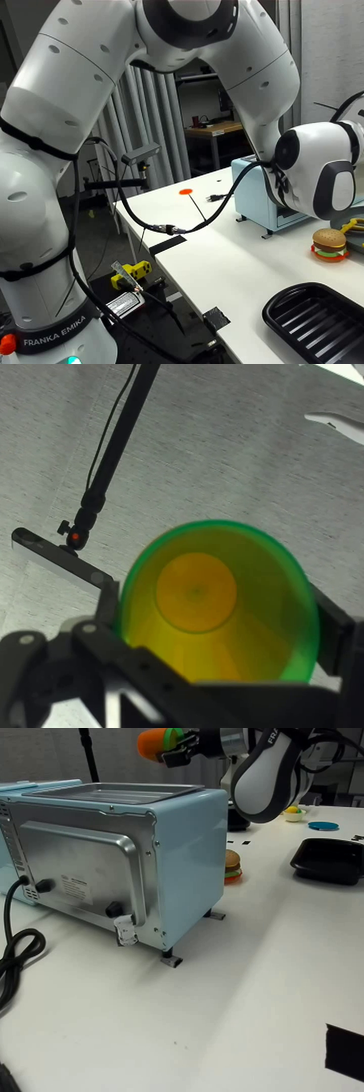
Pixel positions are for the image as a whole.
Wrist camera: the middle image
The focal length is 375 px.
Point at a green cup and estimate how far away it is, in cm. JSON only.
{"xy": [211, 655], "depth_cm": 16.9}
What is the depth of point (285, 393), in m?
0.891
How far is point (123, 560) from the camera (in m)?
1.057
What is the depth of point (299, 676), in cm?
13.9
